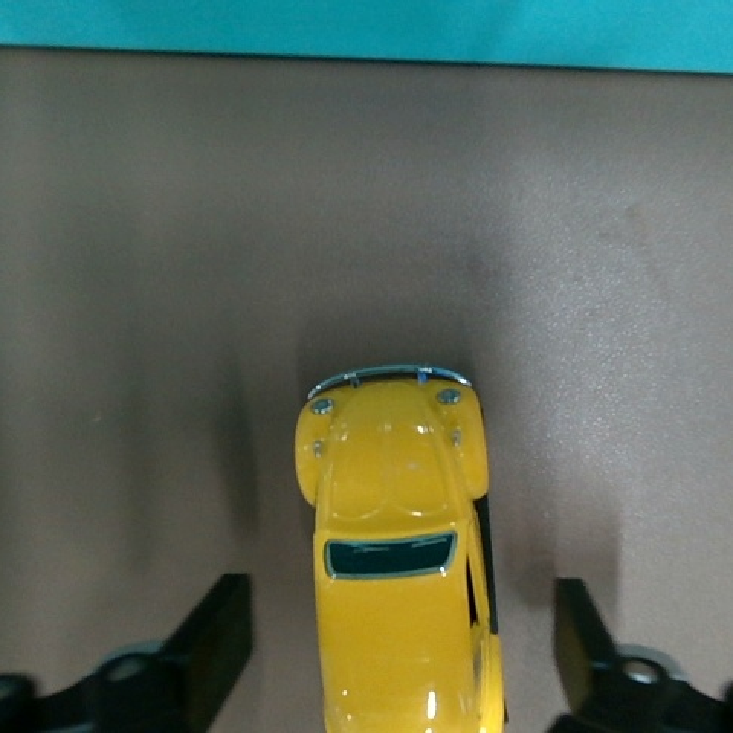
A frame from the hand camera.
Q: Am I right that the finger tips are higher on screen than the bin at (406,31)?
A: no
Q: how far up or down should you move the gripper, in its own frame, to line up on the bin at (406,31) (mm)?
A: 143mm up
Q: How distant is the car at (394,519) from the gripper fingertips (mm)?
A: around 40mm
